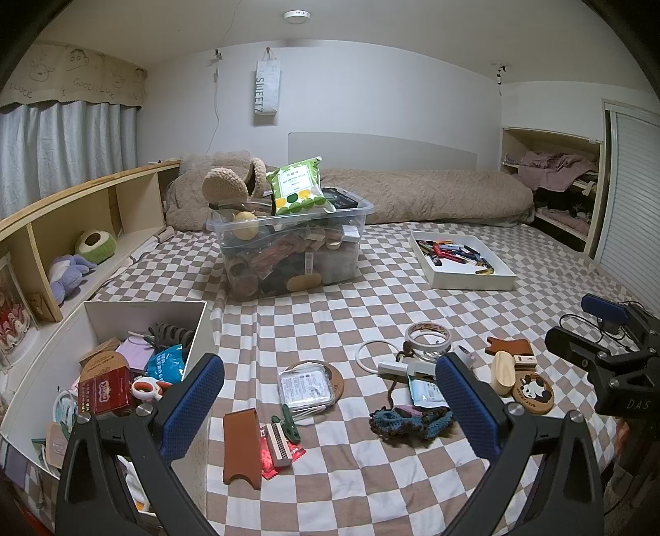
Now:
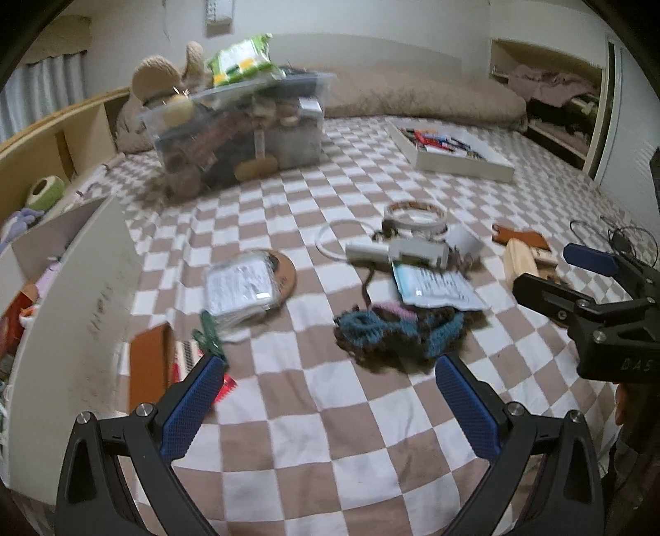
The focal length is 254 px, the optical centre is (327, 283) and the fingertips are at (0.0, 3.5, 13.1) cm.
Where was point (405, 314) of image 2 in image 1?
[415, 413]
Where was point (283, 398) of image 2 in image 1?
[337, 460]
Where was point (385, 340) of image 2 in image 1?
[402, 428]
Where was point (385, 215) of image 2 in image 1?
[405, 336]
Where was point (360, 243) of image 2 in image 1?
[388, 363]
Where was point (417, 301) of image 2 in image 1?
[423, 404]
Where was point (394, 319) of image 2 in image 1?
[408, 415]
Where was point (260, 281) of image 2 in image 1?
[321, 387]
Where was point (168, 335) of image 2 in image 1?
[256, 417]
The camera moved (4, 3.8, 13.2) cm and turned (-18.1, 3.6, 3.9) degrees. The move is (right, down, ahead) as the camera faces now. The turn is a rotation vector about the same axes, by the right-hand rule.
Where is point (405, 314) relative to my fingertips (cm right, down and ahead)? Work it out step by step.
Match in image 1: (415, 413)
Lens distortion: too large to triangulate
Estimated depth ≈ 19.7 cm
Right of the camera ≈ 6.3 cm
Down from the camera ≈ 2.5 cm
From the fingertips = (right, down, depth) − fingertips = (6.3, 2.5, 19.7) − (0.0, 3.5, 13.1) = (6.3, -1.0, 6.6) cm
Between the fingers? no
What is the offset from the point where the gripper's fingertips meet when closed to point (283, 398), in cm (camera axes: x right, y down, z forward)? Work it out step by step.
Match in image 1: (337, 460)
Lens distortion: too large to triangulate
Estimated depth ≈ 17.5 cm
Right of the camera ≈ -3.3 cm
Down from the camera ≈ 8.7 cm
From the fingertips = (right, down, depth) − fingertips = (-3.3, 8.7, 17.5) − (0.0, 3.5, 13.1) = (-3.3, 5.2, 4.4) cm
Between the fingers? no
